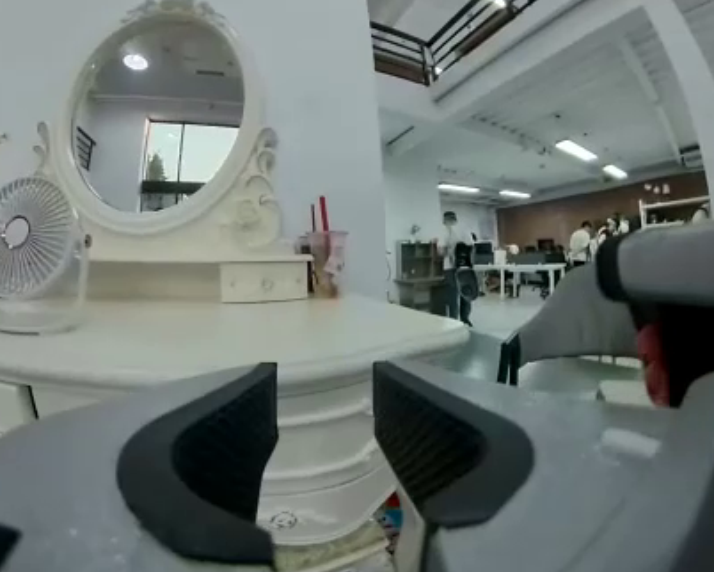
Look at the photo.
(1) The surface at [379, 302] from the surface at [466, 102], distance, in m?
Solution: 3.105m.
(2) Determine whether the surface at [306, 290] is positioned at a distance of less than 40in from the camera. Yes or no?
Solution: Yes.
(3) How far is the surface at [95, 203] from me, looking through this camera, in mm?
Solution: 418mm.
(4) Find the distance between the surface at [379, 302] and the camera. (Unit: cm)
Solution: 51.4cm.
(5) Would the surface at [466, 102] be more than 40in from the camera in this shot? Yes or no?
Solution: Yes.
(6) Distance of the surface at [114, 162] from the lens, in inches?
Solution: 17.8in.
